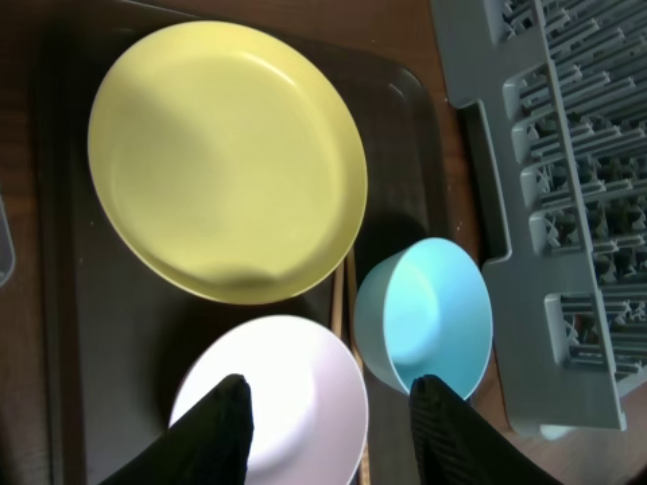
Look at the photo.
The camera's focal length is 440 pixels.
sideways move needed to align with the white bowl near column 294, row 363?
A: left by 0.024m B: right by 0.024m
A
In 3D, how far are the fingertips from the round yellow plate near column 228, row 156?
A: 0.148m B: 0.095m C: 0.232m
C
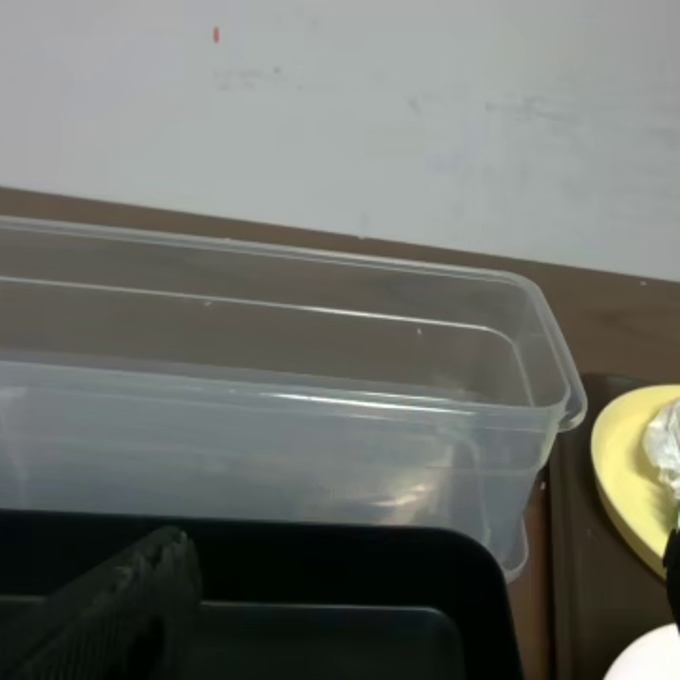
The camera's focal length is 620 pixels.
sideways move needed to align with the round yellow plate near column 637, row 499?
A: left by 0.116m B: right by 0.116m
B
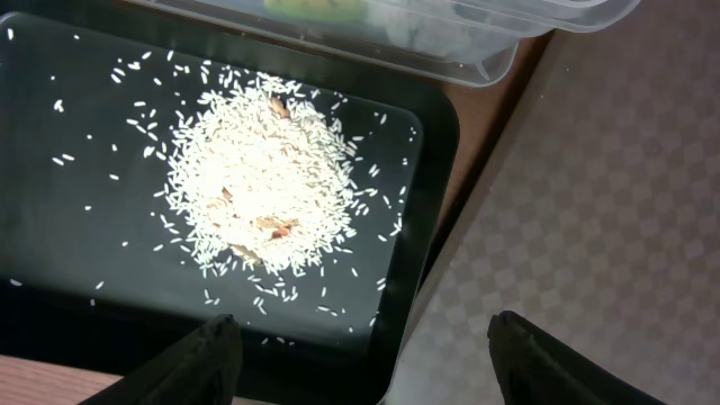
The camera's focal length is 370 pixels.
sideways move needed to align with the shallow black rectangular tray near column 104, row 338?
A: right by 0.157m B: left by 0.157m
B
